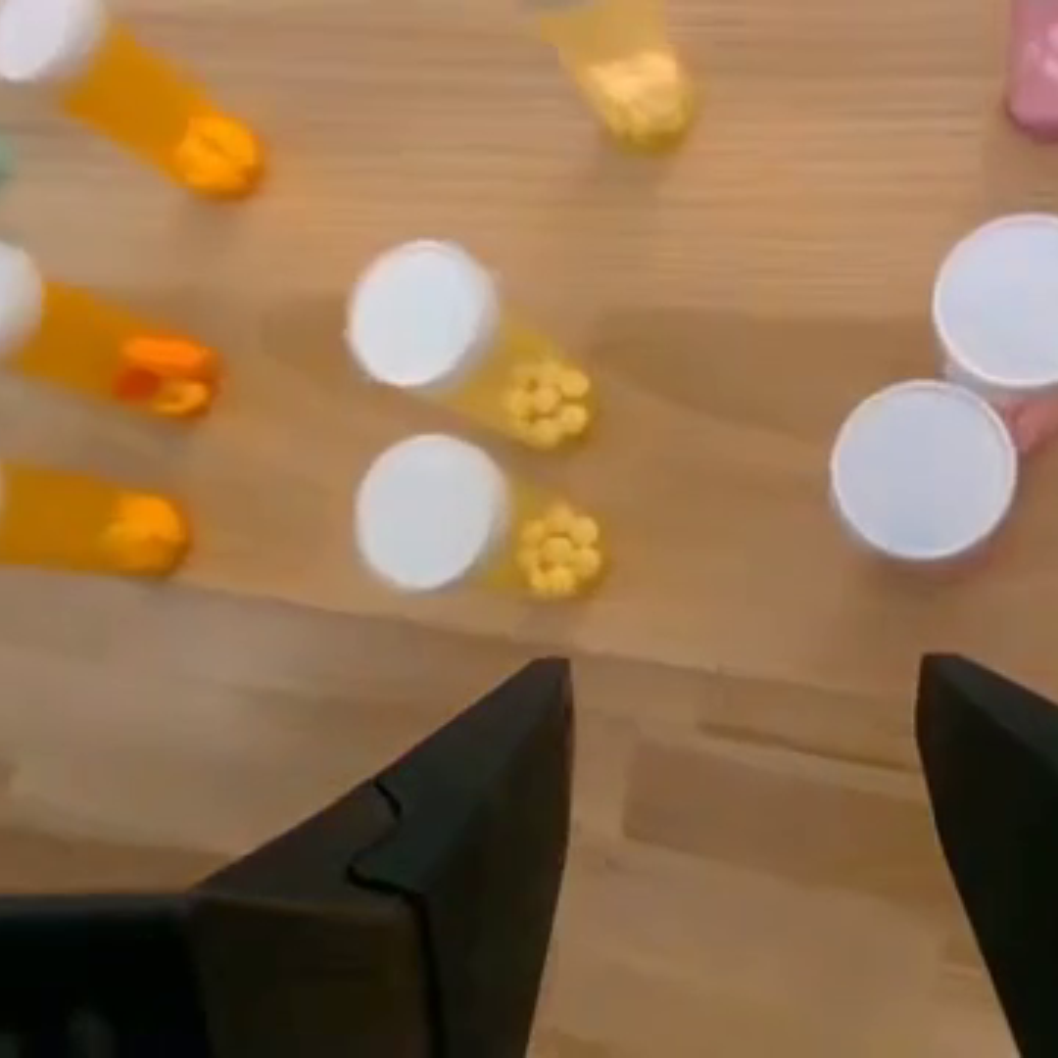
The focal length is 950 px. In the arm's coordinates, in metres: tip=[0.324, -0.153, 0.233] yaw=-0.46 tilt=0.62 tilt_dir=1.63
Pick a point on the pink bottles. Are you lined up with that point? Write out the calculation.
Pink bottles: at (977, 383)
Where the gripper would land if lowered vertically: (874, 691)
Gap right in the image ~ 0.024 m
Gap up in the image ~ 0.046 m
Image right, in the arm's axes = (cos(yaw), sin(yaw)) = (cos(-0.46), sin(-0.46)) = (0.896, -0.444)
Image up, in the arm's axes = (-sin(yaw), cos(yaw)) = (0.444, 0.896)
Move = gap right * image right + gap up * image up = 0.024 * (0.896, -0.444) + 0.046 * (0.444, 0.896) = (0.042, 0.031) m
New position = tip + move = (0.324, -0.153) + (0.042, 0.031) = (0.366, -0.122) m
Length of the move = sqrt(0.042**2 + 0.031**2) = 0.052 m
Lined up (within 0.02 m)? 0.052 >= 0.02, so no
